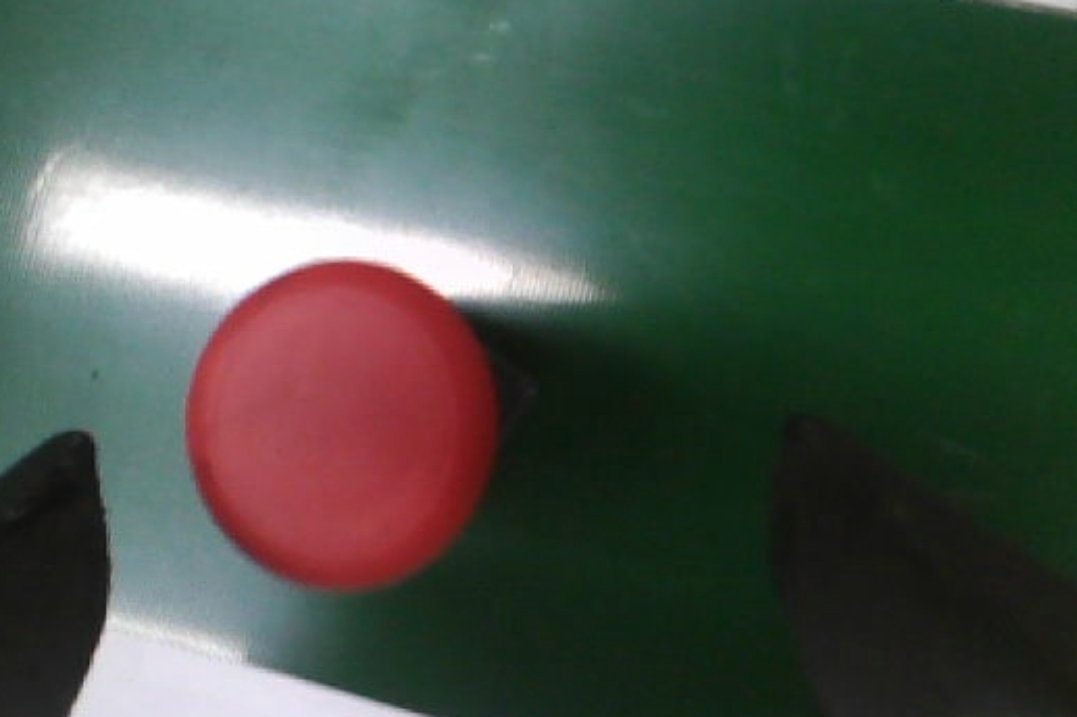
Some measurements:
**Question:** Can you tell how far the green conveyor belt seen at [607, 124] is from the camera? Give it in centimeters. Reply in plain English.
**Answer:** The distance between the lens and the green conveyor belt seen at [607, 124] is 19.8 centimeters.

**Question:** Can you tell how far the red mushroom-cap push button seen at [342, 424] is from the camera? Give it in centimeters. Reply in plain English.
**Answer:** The distance between the lens and the red mushroom-cap push button seen at [342, 424] is 11.9 centimeters.

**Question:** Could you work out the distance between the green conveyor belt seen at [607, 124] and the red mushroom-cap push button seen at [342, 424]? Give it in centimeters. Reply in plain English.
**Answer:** The straight-line distance between the green conveyor belt seen at [607, 124] and the red mushroom-cap push button seen at [342, 424] is 10.0 centimeters.

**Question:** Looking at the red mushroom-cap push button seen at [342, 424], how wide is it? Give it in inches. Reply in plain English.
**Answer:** To grasp the red mushroom-cap push button seen at [342, 424], the gripper must open about 1.5 inches.

